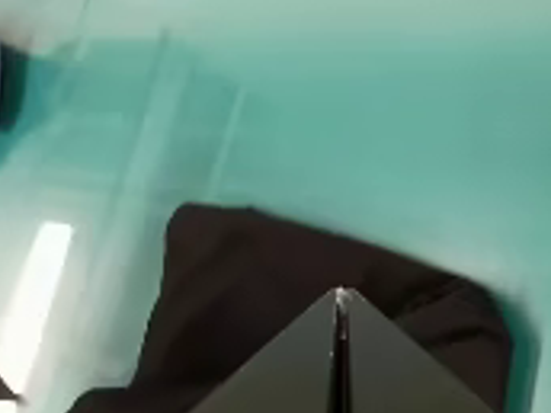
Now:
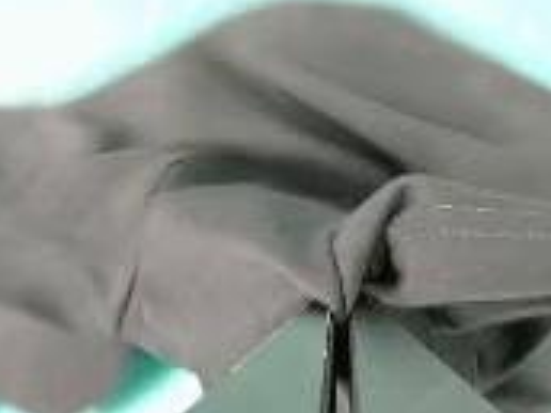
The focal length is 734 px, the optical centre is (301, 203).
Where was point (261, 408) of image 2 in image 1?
moved
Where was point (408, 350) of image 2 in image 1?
on the gripper
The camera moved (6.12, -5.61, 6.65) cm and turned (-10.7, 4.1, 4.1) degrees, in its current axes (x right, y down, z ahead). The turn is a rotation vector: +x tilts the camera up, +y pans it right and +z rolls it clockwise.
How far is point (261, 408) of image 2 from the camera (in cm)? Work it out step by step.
In image 1: it moved, so can't triangulate
Depth by eye ≈ 11.0 cm
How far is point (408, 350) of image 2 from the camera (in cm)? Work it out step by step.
In image 1: it moves with the camera, so can't triangulate
Depth by eye ≈ 13.2 cm
